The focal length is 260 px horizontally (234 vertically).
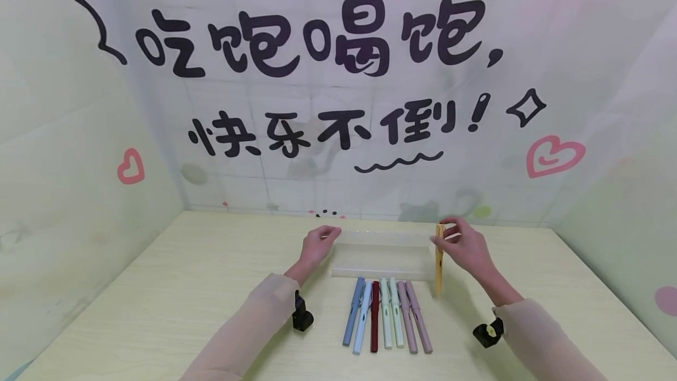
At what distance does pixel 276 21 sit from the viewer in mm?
430

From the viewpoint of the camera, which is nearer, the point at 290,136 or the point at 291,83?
the point at 291,83

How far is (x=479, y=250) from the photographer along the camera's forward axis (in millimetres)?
415

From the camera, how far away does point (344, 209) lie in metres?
0.702

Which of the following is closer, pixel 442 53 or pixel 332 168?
pixel 442 53

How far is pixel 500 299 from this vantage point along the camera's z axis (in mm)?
370

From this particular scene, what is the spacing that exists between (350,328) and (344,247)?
0.671ft

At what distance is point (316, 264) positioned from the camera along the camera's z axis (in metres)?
0.485

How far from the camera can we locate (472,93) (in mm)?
499

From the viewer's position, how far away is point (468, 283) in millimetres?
528

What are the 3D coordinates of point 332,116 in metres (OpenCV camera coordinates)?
(-0.011, -0.167, 0.532)

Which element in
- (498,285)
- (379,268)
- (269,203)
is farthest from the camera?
(269,203)

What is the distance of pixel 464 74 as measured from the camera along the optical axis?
1.573ft

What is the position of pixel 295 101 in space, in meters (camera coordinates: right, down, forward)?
(-0.084, -0.194, 0.517)

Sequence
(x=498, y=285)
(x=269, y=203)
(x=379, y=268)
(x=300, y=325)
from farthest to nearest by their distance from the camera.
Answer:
(x=269, y=203), (x=379, y=268), (x=300, y=325), (x=498, y=285)

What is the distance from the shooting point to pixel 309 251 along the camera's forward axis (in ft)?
1.615

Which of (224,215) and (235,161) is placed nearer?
(235,161)

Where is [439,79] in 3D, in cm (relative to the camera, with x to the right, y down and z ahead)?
(19.1, -23.2, 48.5)

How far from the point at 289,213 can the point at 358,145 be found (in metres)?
0.294

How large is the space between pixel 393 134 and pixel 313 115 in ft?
0.566

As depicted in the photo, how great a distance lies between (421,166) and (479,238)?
0.782 feet

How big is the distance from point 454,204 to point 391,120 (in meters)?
0.306

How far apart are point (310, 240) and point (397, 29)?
1.447 ft
